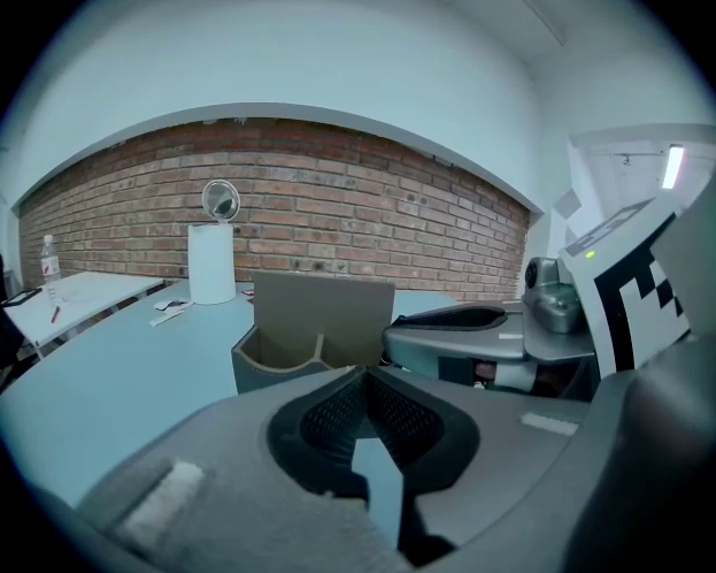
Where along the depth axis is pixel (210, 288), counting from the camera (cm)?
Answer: 39
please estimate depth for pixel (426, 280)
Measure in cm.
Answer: 82
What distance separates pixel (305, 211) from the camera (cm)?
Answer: 61
